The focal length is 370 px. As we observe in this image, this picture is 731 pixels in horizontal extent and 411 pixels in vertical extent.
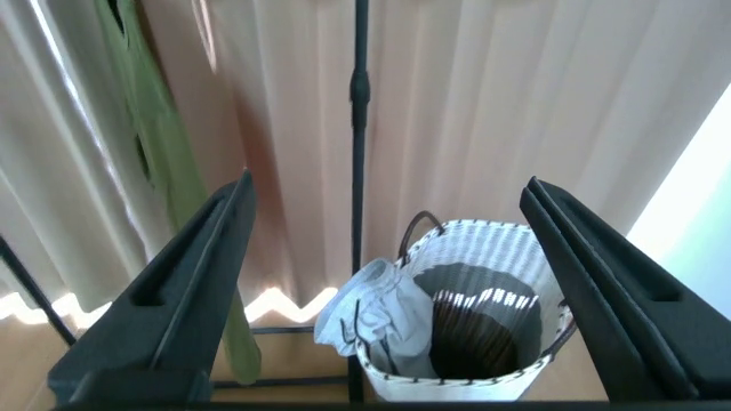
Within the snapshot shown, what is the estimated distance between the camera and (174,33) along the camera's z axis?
0.686 meters

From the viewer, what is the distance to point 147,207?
92.4 cm

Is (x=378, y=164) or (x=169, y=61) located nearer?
(x=169, y=61)

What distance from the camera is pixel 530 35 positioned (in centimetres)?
80.0

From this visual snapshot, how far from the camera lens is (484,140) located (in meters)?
0.959

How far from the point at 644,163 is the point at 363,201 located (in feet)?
2.375

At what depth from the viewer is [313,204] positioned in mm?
1005

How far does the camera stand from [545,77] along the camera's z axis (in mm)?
869

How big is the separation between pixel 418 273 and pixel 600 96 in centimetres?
64.2

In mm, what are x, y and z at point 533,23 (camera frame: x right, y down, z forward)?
(367, -396, 783)

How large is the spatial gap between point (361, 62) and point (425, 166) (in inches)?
14.32

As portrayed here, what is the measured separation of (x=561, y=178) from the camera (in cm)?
106.9

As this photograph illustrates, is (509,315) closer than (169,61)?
No

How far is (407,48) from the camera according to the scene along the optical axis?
762 mm

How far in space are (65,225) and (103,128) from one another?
0.301 m

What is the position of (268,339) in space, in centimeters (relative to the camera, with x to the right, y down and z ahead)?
(-28.0, 39.3, 108.9)

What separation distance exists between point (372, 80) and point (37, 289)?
1.062 meters

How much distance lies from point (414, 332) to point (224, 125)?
597mm

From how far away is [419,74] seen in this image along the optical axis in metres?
0.805

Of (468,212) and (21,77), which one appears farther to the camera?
(468,212)

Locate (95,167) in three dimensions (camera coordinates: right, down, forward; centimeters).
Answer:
(-60.5, -9.0, 82.1)
